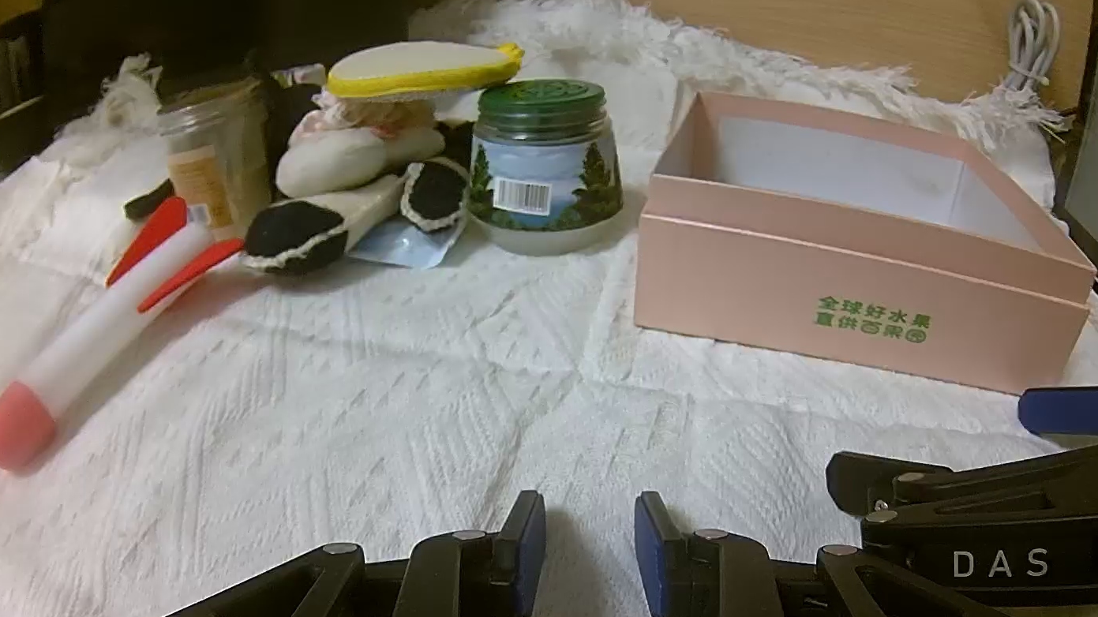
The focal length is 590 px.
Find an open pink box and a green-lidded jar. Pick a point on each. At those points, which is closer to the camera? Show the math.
Open pink box: at (846, 290), depth ≈ 20.4 cm
Green-lidded jar: at (546, 172), depth ≈ 26.6 cm
Comparison: 20.4 < 26.6
Answer: open pink box
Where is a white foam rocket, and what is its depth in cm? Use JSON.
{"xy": [104, 330], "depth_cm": 19.0}
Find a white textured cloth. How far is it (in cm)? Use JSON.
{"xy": [396, 416], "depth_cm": 19.2}
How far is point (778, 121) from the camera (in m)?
0.351
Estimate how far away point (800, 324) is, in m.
0.217
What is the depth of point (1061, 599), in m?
0.076
